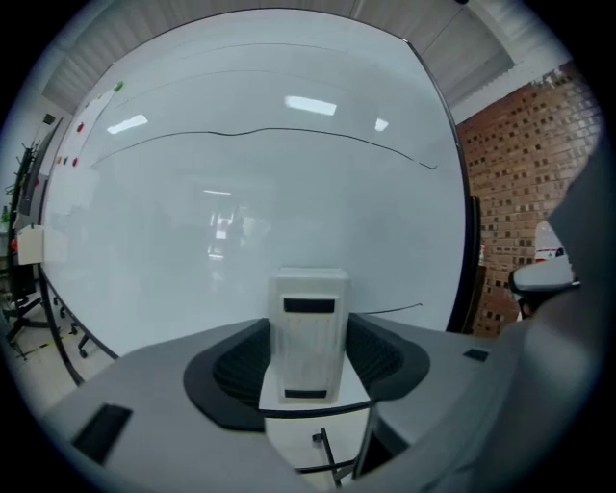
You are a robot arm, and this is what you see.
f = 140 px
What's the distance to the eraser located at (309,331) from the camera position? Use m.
About 0.082 m.
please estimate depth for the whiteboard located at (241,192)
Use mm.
About 112 mm.
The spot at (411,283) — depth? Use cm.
About 13.5 cm.
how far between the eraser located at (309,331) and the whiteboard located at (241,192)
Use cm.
About 11.7 cm.
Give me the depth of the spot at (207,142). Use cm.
About 10.6 cm.
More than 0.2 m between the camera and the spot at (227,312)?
No.
